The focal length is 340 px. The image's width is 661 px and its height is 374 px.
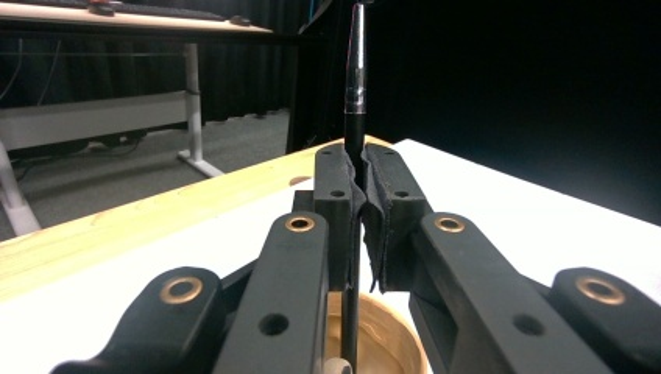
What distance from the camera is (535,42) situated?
0.853 meters

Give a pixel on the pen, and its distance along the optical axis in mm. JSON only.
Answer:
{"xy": [354, 86], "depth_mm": 108}

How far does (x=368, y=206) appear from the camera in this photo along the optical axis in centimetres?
9.4

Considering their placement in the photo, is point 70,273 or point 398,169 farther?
point 70,273

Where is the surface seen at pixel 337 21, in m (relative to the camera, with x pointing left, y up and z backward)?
(-0.026, 0.627, -1.270)

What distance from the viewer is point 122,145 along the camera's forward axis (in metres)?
1.966

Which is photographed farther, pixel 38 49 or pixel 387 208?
pixel 38 49

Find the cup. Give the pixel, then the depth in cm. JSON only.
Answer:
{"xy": [385, 331], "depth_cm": 15.0}

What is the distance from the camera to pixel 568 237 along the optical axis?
38.5 cm

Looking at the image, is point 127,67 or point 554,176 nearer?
point 554,176

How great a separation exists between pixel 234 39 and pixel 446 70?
2.339 ft

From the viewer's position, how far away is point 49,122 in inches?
51.56

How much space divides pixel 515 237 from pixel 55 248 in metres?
0.443

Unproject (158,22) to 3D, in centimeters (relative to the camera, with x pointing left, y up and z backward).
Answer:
(53.4, 51.1, -104.0)

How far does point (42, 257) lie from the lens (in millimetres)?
271

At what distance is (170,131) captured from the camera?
226.1cm

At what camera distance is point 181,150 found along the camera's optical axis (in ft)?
6.617

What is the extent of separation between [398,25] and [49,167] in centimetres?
174.1
